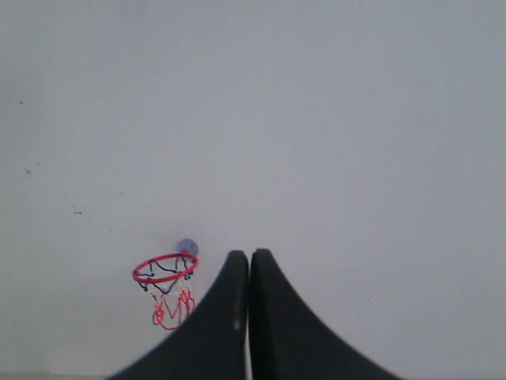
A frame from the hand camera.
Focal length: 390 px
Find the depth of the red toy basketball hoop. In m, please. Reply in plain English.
The red toy basketball hoop sits 0.584 m from the camera.
